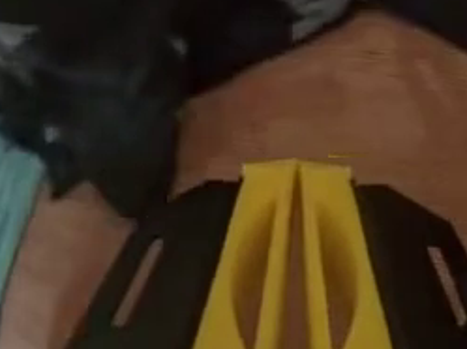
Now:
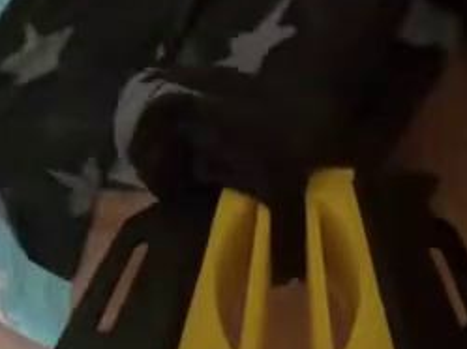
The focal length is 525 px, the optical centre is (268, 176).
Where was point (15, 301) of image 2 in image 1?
out of view
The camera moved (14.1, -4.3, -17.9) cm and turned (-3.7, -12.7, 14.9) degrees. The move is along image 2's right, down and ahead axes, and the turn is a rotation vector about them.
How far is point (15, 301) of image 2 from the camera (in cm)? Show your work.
Match in image 1: out of view, so can't triangulate
Depth ≈ 72.8 cm
